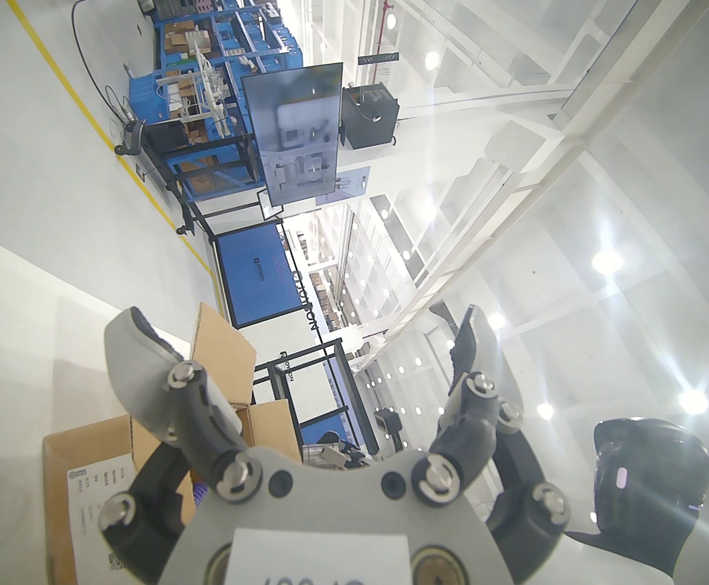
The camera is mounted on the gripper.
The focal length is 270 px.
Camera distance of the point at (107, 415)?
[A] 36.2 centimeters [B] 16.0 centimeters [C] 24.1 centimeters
[A] 36.2 centimeters
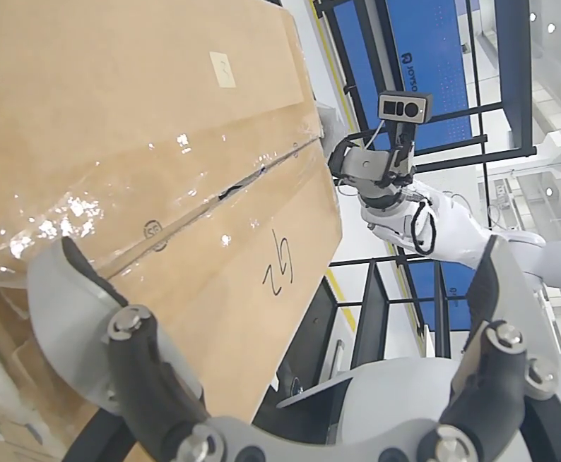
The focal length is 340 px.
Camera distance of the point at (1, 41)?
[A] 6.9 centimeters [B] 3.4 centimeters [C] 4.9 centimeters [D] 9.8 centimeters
[D] 9.8 centimeters
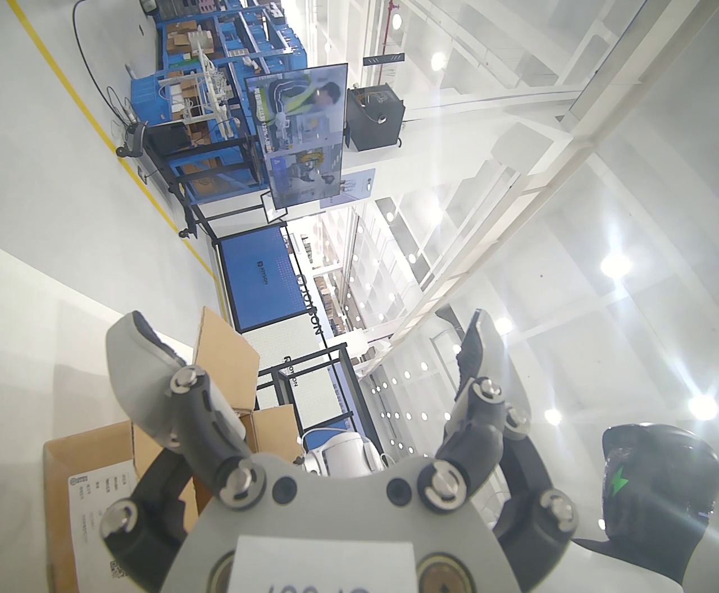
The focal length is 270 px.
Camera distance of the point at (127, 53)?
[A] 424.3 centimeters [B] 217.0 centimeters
[B] 217.0 centimeters
